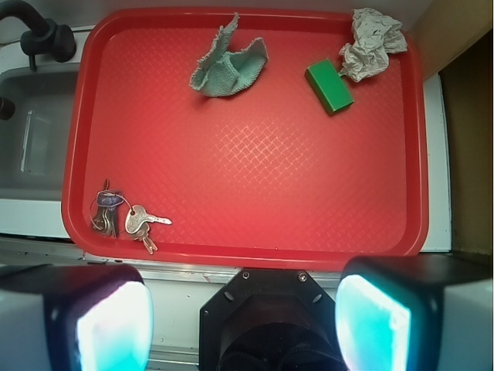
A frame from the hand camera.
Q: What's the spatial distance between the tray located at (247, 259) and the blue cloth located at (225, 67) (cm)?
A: About 21.9 cm.
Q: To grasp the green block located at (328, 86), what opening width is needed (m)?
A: About 0.037 m.
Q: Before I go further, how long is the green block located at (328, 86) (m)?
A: About 0.065 m.
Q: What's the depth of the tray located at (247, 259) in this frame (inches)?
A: About 11.0 in.
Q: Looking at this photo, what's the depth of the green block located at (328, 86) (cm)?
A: About 30.0 cm.
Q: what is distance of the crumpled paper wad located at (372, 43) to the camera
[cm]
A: About 28.4 cm.
